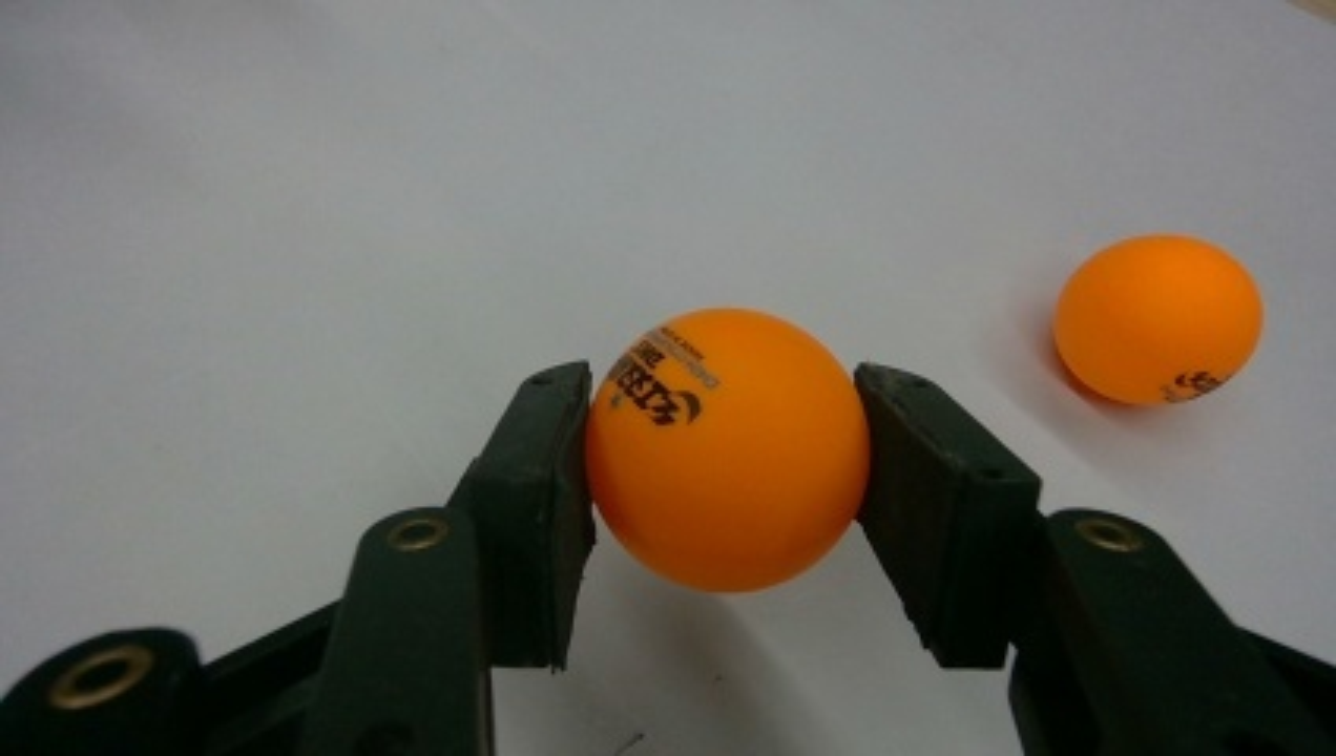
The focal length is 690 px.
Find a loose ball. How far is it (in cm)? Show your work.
Location: (1157, 319)
Edges: (1156, 234), (1156, 404)
Apparent size = 404 − 234 = 170 px
Real size ≈ 3.9 cm
Depth = focal length × real size ÷ apparent size = 690 × 3.9 ÷ 170 = 15.8 cm
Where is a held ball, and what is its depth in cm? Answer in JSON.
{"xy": [726, 452], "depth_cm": 6.7}
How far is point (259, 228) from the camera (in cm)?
17.3
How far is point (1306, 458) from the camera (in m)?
0.169
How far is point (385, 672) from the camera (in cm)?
4.8
